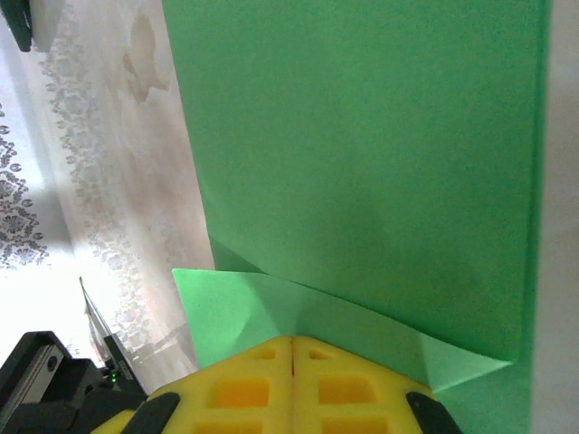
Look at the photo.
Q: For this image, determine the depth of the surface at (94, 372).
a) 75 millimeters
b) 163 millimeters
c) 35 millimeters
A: b
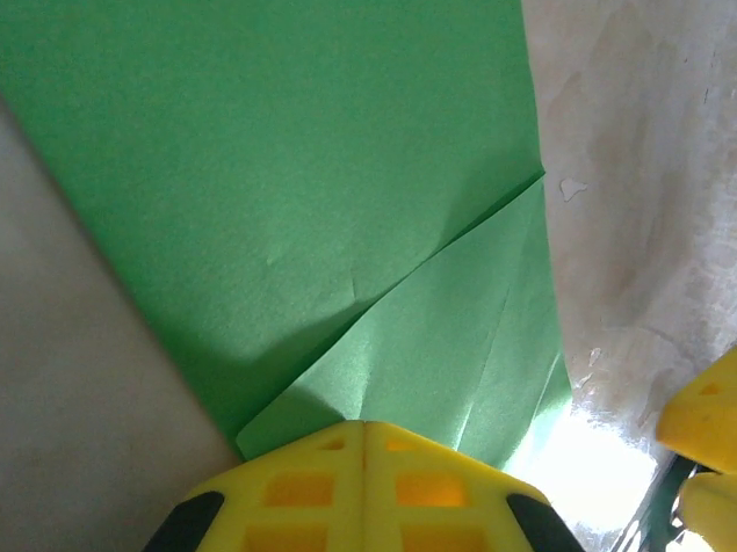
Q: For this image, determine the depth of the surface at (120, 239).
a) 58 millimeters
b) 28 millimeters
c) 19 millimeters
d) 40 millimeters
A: a
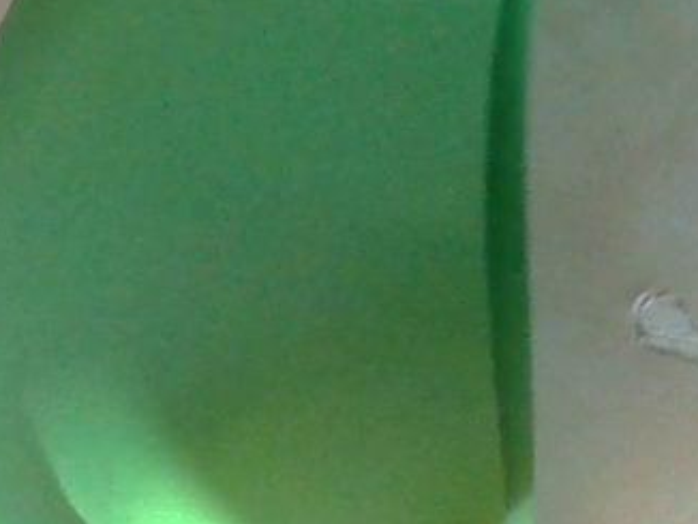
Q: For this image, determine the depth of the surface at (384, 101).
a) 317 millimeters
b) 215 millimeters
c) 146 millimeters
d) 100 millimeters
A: d
